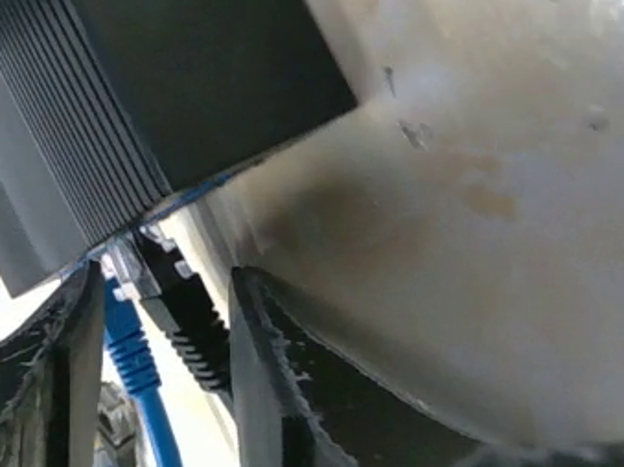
checking depth order, the surface at (580, 162) or the surface at (138, 249) nearer the camera?
(a) the surface at (580, 162)
(b) the surface at (138, 249)
a
checking depth order, the surface at (588, 125) or the surface at (120, 166) nearer the camera?
(a) the surface at (120, 166)
(b) the surface at (588, 125)
b
Need depth of the surface at (254, 388) from the camera.
(a) 10.2 cm
(b) 16.0 cm
a
